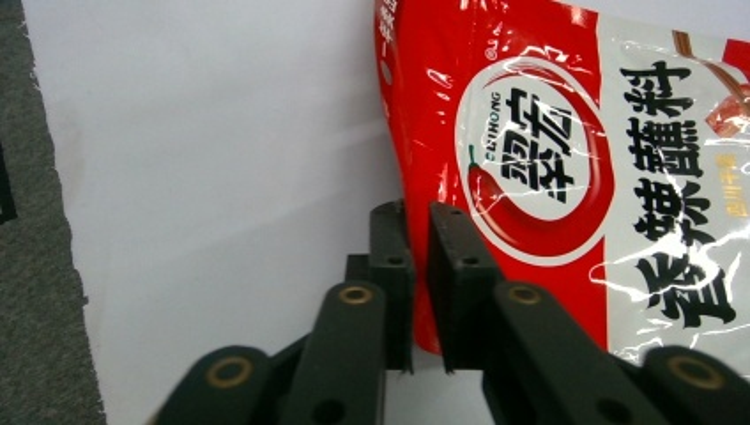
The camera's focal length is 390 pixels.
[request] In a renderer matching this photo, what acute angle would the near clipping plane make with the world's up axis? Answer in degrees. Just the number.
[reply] 66
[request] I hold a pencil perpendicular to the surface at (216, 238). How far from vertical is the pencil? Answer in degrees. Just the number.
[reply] 0
